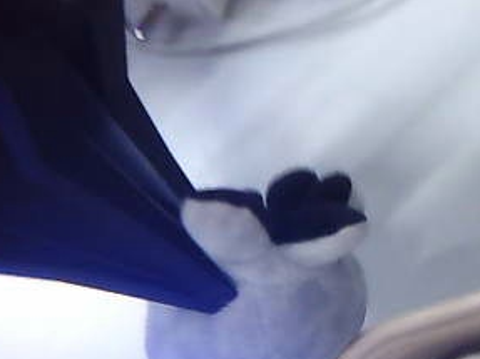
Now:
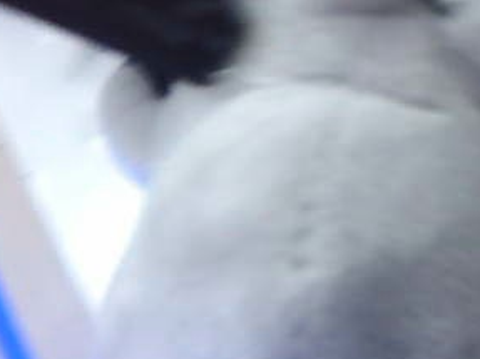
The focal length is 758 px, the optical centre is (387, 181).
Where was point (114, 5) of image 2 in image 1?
moved
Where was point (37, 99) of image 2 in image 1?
out of view
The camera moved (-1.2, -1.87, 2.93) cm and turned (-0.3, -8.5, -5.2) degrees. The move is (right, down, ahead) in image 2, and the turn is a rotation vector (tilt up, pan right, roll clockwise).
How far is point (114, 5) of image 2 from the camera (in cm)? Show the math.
Match in image 1: it moved, so can't triangulate
Estimated depth ≈ 9.0 cm
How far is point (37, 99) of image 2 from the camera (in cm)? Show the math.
Match in image 1: out of view, so can't triangulate
Estimated depth ≈ 36.9 cm
